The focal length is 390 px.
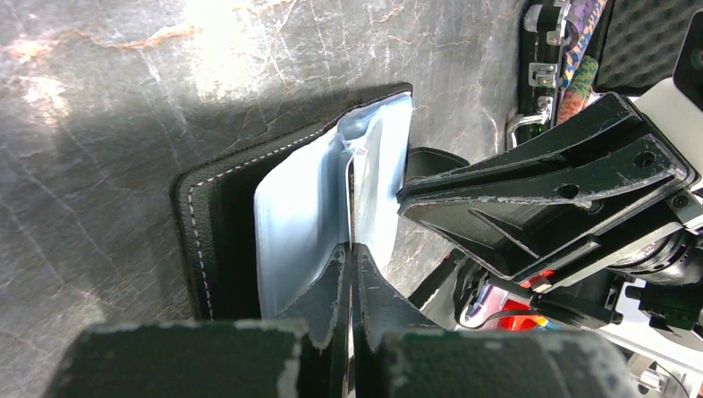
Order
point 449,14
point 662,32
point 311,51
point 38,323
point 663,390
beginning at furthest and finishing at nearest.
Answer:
1. point 663,390
2. point 662,32
3. point 449,14
4. point 311,51
5. point 38,323

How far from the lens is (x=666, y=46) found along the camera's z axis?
1.658 feet

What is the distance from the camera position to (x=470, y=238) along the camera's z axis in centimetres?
21.5

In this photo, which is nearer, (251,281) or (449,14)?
(251,281)

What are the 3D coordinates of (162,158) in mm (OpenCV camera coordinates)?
(-53, -11, 109)

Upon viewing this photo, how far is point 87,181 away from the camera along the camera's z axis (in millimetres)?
95

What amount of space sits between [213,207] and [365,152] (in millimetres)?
67

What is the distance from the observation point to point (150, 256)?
11.5 cm

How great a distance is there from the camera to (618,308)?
39.0cm

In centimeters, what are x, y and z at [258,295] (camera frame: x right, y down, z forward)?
(-3.4, 3.5, 14.2)

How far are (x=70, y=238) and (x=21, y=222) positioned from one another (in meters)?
0.011

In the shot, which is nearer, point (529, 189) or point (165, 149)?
point (165, 149)

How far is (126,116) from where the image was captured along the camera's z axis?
0.321ft

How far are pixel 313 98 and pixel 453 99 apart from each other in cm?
14.5

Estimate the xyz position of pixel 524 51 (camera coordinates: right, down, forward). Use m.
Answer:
(0.157, -0.134, 0.349)

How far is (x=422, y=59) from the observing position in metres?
0.214

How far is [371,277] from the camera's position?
0.106 meters

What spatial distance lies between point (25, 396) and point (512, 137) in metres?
0.416

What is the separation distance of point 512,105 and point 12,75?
0.405 meters

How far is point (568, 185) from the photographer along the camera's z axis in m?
0.182

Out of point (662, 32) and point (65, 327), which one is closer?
point (65, 327)

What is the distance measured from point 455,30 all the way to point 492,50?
0.255 feet

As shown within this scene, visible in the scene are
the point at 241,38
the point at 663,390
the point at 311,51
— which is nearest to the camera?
the point at 241,38
